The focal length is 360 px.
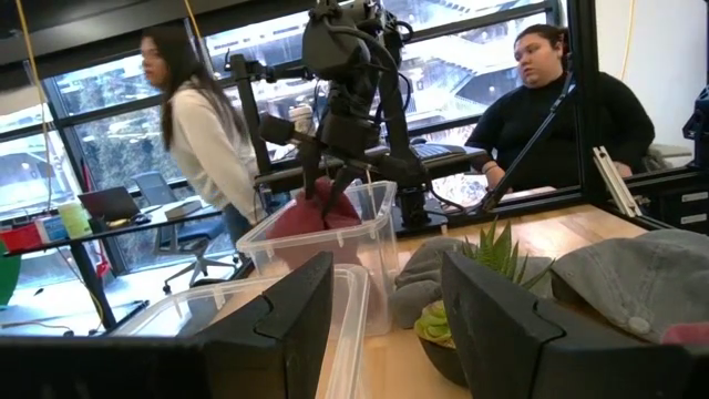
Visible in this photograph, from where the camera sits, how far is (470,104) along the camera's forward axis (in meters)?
3.244

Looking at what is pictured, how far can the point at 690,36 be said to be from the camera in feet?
7.840

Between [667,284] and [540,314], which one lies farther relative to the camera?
[667,284]

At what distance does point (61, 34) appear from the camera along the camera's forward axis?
3.023 m

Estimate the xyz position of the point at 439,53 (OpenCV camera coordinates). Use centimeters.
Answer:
(72.1, -132.0, 316.3)

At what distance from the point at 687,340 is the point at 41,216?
281.6cm

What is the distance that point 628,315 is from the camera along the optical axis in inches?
13.71

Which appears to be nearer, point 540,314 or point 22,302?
point 540,314

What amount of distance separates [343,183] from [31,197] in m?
4.539

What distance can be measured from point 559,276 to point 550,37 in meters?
1.104

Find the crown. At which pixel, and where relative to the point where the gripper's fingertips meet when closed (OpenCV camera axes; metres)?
(316, 217), offset (-0.065, 0.001, 0.365)

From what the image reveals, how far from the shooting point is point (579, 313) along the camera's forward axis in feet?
1.302

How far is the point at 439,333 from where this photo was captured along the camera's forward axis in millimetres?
314

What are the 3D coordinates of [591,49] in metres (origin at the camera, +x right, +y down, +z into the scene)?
(0.426, -0.281, 0.649)

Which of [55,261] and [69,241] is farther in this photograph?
[55,261]

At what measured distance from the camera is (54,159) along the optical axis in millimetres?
3532

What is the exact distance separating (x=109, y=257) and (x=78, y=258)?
4.365 ft

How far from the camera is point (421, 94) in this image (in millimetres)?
3240
